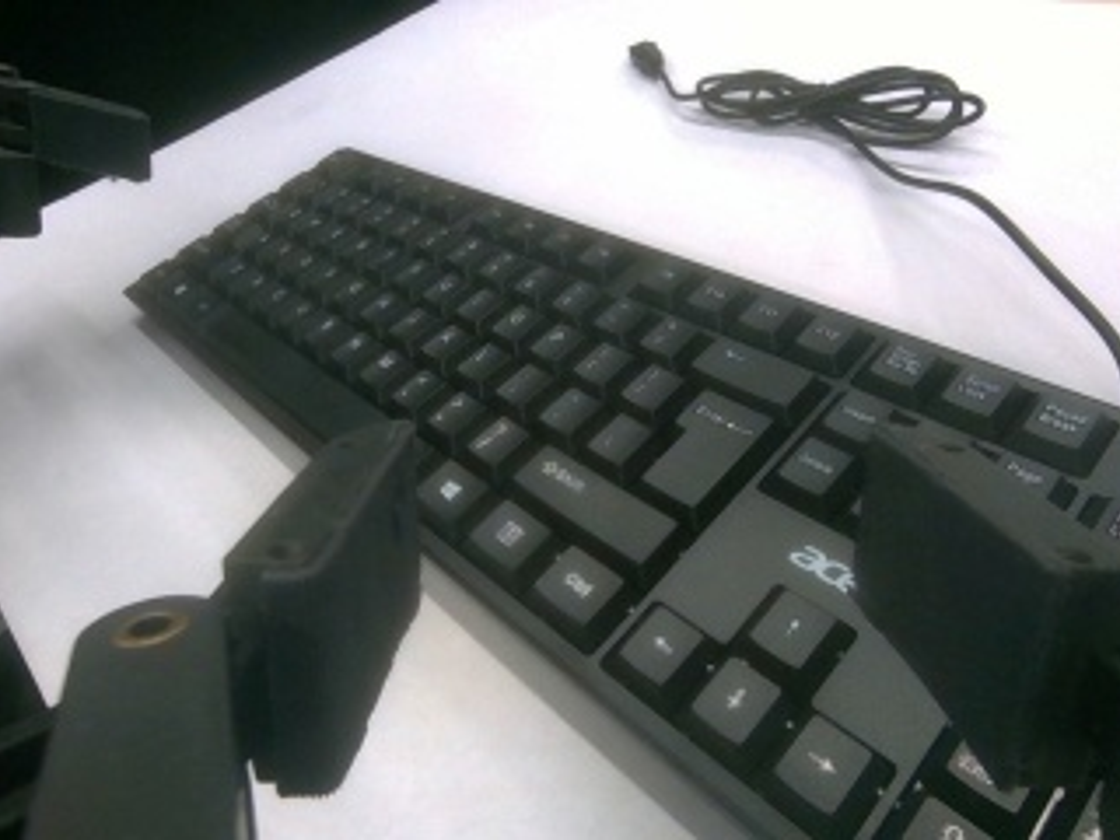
The width of the arrow key @ (757, 673) is 12 millimetres.
The depth of the arrow key @ (757, 673) is 151 millimetres.
